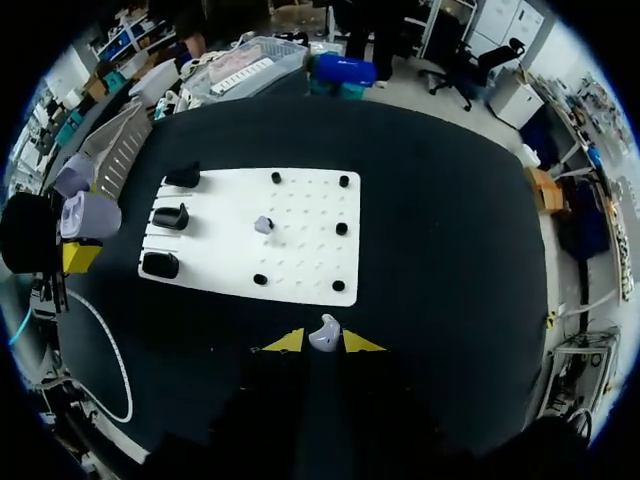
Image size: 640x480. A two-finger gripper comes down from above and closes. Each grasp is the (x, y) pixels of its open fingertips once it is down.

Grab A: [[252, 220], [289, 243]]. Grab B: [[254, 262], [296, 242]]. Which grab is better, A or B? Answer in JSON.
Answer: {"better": "A", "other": "misses"}

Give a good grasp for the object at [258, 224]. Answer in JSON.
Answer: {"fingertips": [[252, 234], [283, 230]]}

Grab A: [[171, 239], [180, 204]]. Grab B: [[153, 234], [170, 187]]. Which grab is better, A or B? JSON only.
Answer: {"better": "A", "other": "blocked"}

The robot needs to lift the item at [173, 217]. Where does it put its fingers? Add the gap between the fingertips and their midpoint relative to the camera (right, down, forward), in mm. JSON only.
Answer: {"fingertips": [[166, 244], [179, 200]], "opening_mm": 62, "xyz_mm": [-198, -39, 222]}

